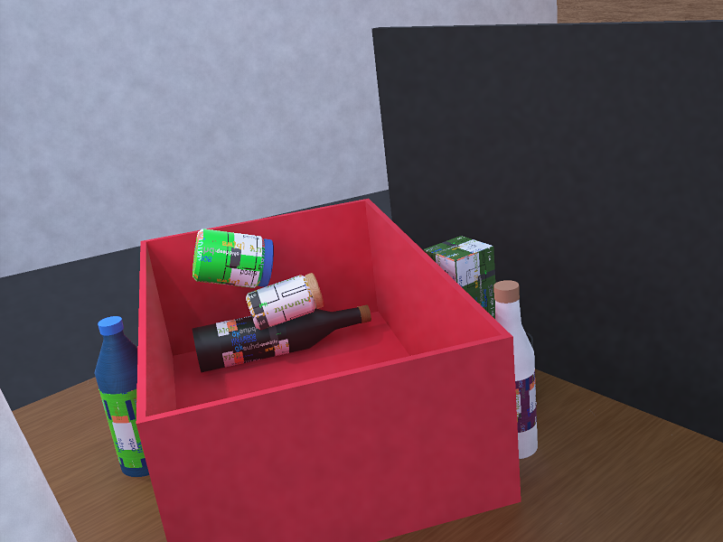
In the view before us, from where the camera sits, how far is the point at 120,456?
3.451ft

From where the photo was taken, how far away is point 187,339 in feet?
4.51

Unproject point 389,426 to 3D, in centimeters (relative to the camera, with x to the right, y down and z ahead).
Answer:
(3.0, 16.8, 83.6)

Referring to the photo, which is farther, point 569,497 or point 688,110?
point 688,110

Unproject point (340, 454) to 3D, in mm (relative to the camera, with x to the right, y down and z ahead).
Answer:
(-23, 197, 832)

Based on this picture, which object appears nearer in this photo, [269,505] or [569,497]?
[269,505]

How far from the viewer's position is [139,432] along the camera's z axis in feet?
2.51

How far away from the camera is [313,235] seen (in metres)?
1.37

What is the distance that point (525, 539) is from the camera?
860mm

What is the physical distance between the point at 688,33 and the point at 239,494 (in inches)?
33.35

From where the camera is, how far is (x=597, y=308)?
4.432 ft

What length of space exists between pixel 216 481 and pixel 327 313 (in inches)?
21.92

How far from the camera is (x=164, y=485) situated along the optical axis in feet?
2.60

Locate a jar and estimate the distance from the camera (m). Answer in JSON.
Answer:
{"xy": [232, 258], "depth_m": 1.216}

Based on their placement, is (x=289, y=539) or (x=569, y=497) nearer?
(x=289, y=539)

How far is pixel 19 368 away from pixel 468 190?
2245 millimetres

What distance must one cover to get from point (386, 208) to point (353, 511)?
3.61 metres

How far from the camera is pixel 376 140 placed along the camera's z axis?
15.215 feet
